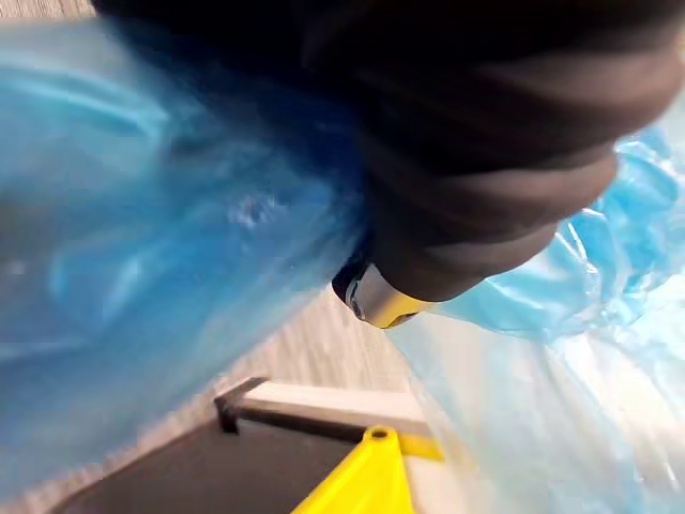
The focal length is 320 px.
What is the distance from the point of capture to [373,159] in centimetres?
6.8

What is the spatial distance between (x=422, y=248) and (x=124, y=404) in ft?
0.29

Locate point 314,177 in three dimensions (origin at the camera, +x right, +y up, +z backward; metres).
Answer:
(-0.009, 0.023, -0.082)

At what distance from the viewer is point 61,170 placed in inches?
2.78

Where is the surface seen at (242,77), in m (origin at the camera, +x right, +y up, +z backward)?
(-0.024, 0.041, -0.071)

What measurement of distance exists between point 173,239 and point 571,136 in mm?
83

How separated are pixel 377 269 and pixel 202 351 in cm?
5.5

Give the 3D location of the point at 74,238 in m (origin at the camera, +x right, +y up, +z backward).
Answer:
(-0.063, 0.006, -0.074)

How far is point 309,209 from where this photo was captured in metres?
0.09

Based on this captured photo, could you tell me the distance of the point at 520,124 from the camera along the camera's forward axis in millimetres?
49

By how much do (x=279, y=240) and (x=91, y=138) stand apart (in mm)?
46

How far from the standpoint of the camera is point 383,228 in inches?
3.14

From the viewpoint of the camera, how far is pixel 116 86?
6.7 centimetres

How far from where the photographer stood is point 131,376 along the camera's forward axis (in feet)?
0.28

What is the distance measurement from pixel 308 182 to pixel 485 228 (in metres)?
0.04

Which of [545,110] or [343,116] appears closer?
[545,110]

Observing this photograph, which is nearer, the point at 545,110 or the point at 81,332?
the point at 545,110

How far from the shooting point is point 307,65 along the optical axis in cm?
5.3

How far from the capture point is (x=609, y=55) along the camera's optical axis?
0.142ft

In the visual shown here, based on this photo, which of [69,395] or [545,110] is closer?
[545,110]

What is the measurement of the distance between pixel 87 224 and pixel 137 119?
0.086 ft
